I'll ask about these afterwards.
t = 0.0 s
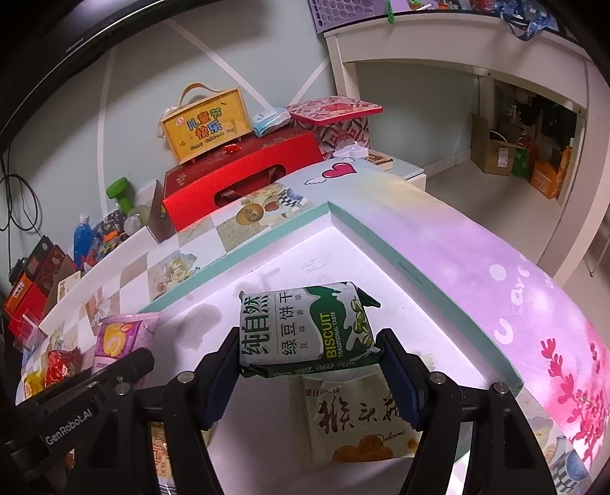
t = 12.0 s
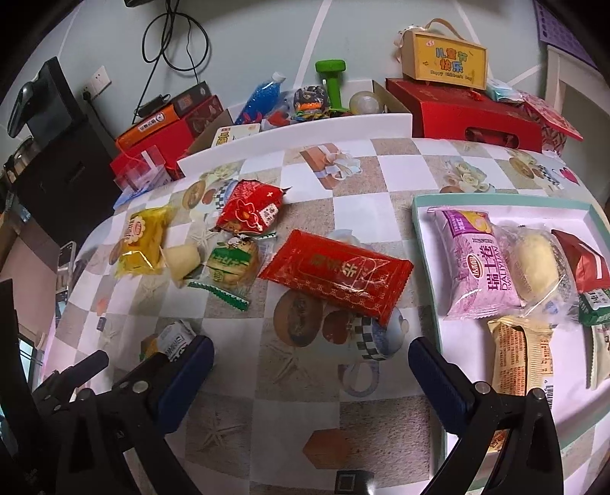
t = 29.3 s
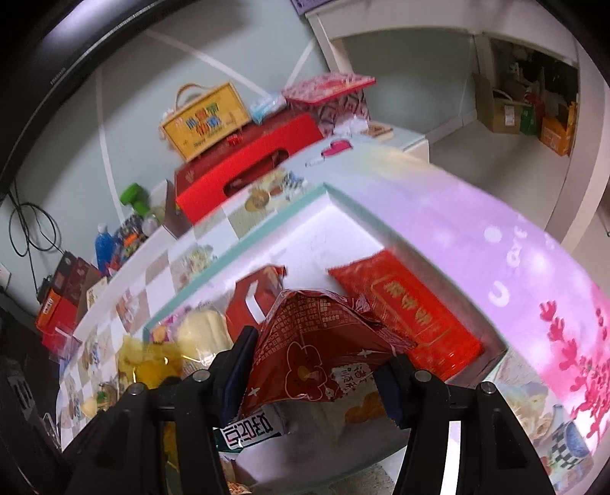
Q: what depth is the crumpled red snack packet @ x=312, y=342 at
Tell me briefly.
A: 3.6 in, roughly.
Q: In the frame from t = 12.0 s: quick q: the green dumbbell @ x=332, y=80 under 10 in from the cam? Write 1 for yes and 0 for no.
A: 0
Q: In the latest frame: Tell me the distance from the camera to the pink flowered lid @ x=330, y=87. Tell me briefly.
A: Close to 16.6 in.
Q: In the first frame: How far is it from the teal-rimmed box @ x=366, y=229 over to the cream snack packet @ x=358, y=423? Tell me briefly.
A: It comes to 5.8 in.
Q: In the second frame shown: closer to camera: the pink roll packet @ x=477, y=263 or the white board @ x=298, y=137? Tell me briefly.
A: That's the pink roll packet.
